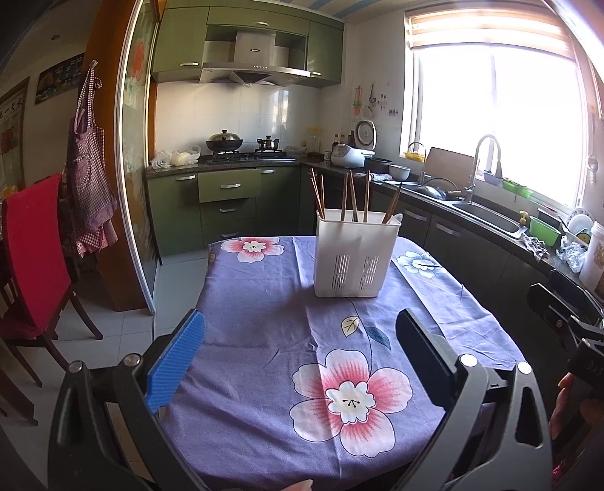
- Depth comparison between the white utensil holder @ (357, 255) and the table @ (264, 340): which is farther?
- The white utensil holder
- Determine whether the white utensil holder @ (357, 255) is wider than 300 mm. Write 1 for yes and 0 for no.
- 0
